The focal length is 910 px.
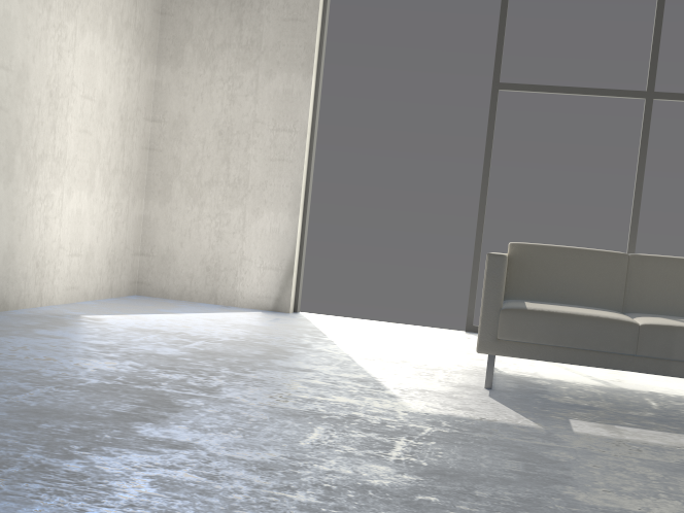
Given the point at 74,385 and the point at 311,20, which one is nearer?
the point at 74,385

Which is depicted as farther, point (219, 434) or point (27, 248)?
point (27, 248)

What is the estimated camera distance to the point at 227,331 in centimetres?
514

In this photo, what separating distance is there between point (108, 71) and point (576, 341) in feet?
11.9

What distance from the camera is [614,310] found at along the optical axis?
177 inches

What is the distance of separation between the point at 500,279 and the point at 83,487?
2404mm

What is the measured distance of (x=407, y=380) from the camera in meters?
4.01

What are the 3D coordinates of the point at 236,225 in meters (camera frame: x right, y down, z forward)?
(-0.77, -0.23, 6.66)

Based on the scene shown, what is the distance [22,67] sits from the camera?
4948 mm

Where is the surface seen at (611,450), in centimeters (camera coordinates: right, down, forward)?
(87, 63, 298)

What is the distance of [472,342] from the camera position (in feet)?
19.3

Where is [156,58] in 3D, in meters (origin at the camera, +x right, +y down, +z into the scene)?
(-1.38, -1.47, 6.76)

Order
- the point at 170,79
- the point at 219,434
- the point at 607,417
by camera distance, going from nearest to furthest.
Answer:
the point at 219,434
the point at 607,417
the point at 170,79

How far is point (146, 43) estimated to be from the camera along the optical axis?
6566 millimetres

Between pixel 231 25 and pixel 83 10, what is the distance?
1.34 m

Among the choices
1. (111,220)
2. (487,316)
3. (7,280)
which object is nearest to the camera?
(487,316)

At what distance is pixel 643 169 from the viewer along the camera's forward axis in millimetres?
6321

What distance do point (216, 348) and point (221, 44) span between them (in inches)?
120

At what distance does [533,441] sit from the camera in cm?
300

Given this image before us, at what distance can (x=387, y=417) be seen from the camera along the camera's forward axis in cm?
314

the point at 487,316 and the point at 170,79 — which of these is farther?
the point at 170,79

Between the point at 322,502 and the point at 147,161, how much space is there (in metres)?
5.08

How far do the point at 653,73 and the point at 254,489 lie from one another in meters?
5.10
